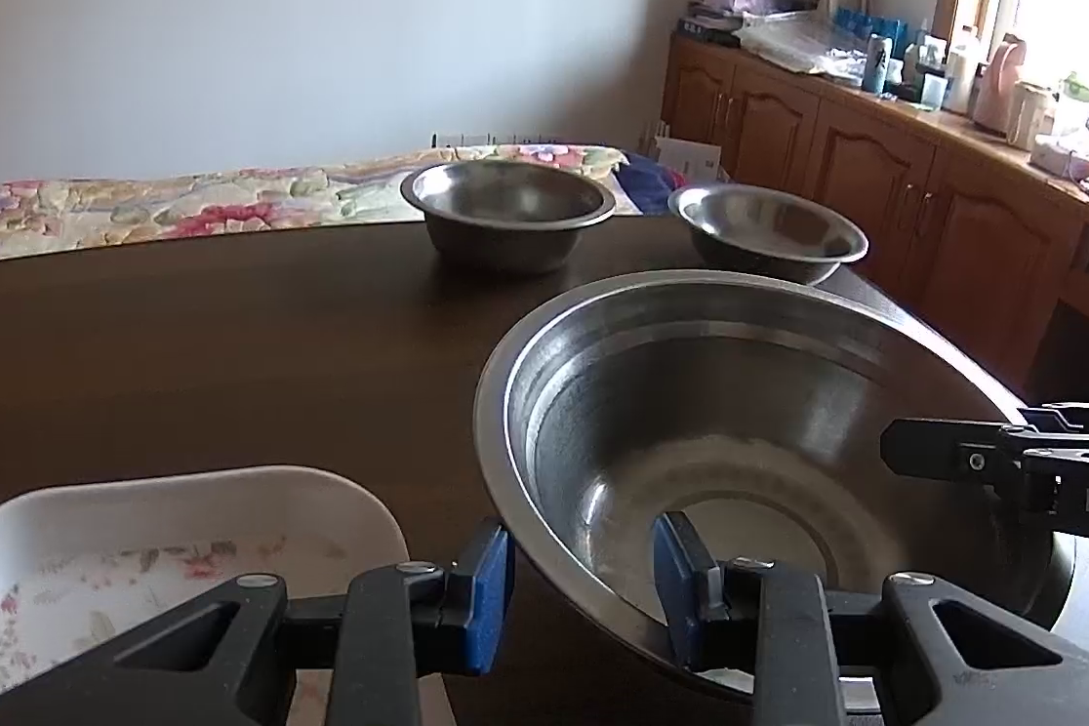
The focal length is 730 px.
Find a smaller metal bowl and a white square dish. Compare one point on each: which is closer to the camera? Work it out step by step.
Smaller metal bowl: pixel (721, 209), depth ≈ 47.9 cm
White square dish: pixel (60, 571), depth ≈ 16.9 cm
Compare the depths: 16.9 < 47.9
Closer to the camera: white square dish
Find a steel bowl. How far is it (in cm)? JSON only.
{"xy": [515, 200], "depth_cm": 45.8}
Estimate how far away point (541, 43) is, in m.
2.002
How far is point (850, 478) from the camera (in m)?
0.222
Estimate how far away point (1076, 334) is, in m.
1.125
